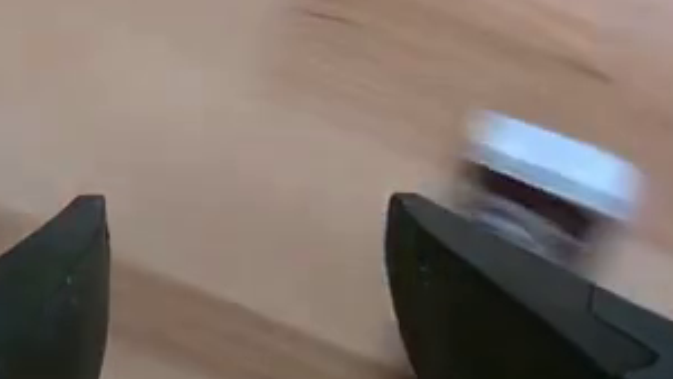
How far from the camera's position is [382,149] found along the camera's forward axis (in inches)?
6.61

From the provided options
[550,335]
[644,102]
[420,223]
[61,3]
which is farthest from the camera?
[644,102]

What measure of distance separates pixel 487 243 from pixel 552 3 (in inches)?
3.92

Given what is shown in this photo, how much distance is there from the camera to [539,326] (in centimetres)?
7.5

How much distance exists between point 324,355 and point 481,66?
2.88 inches

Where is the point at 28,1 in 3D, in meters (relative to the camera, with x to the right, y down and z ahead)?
(-0.070, -0.043, 0.155)

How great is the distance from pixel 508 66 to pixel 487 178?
0.085 ft

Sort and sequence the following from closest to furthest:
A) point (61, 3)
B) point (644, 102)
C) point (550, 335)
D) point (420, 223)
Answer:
1. point (550, 335)
2. point (420, 223)
3. point (61, 3)
4. point (644, 102)

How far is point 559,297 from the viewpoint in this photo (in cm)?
8.0

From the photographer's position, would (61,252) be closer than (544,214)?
Yes

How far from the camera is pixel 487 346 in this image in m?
0.09

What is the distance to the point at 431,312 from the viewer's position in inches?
3.83

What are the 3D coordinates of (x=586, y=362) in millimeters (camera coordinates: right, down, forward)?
(21, 15, 70)

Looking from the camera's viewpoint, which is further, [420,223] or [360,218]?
[360,218]

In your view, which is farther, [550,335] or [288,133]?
[288,133]

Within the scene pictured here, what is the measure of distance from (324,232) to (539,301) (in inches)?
3.54

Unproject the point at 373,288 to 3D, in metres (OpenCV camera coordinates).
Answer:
(0.007, 0.021, 0.167)

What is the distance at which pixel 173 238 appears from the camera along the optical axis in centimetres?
16.0

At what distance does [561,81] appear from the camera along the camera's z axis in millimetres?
175

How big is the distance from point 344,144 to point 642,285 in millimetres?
71

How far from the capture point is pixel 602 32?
0.18m

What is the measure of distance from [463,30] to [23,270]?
12.3 cm

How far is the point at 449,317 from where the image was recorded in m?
0.09
